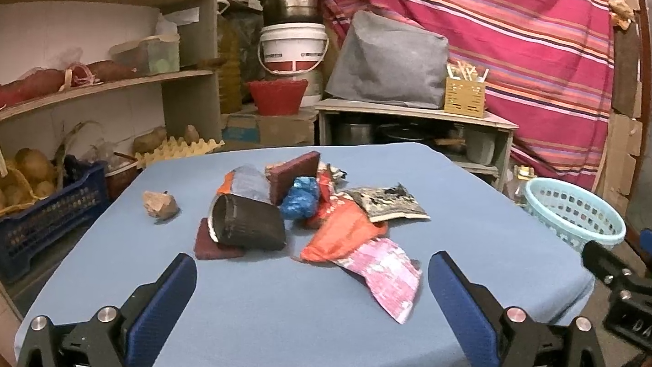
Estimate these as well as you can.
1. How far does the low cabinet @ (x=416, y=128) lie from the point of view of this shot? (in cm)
107.2 centimetres, roughly.
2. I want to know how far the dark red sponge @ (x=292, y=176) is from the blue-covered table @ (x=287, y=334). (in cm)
They're about 21.1 centimetres apart.
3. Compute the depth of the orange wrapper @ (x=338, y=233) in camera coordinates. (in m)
About 0.319 metres.
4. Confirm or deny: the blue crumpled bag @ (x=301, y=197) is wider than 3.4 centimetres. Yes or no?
Yes
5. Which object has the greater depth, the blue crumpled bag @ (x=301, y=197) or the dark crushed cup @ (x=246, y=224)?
The blue crumpled bag is deeper.
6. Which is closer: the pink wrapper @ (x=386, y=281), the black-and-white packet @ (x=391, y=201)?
The pink wrapper, by the look of it.
